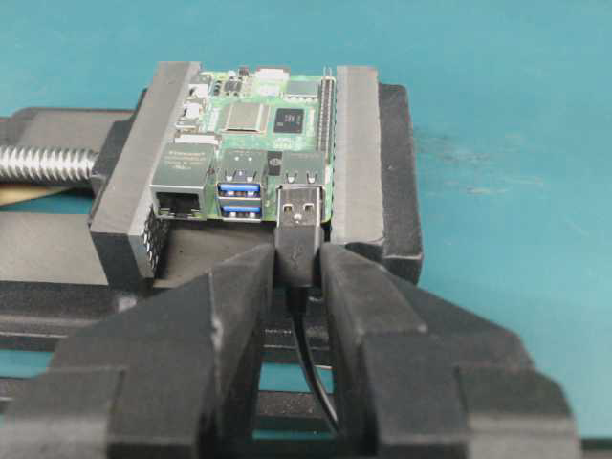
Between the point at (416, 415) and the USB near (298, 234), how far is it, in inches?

3.9 inches

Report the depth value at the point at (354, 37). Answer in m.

0.388 meters

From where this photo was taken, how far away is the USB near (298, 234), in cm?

16.5 centimeters

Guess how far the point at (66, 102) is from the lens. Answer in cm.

33.7 centimeters

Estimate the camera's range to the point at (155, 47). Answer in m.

0.380 meters

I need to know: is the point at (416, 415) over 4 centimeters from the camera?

yes

